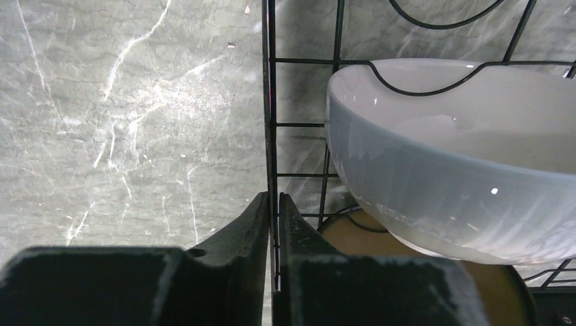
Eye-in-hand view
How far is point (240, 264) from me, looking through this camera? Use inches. 2.6 inches.
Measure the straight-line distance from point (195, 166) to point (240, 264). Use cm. 15.7 centimetres.
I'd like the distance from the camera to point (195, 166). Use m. 0.211 metres.
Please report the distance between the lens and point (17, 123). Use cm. 18.8 centimetres.
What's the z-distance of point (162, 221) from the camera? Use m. 0.242 metres.
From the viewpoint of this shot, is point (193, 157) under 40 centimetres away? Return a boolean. True
